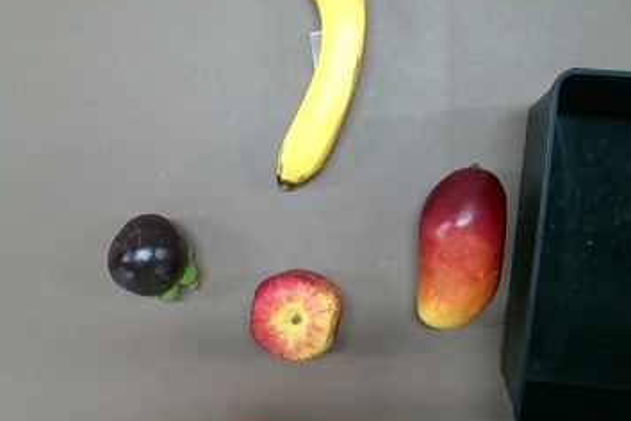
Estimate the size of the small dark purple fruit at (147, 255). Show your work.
Actual size ≈ 7.1 cm
Endpoints: (130, 221), (170, 301)
Size in the image = √((170 − 130)² + (301 − 221)²) = 89 px
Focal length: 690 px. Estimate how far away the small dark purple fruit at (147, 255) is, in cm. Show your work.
Depth = focal length × actual size / size in the image = 690 × 7.1 / 89 = 55.0 cm
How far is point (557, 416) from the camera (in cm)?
48.3
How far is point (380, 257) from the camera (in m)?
0.550
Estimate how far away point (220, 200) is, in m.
0.552
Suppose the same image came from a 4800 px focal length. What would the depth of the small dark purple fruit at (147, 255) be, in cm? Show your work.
Depth = focal length × actual size / size in the image = 4800 × 7.1 / 89 = 382.9 cm
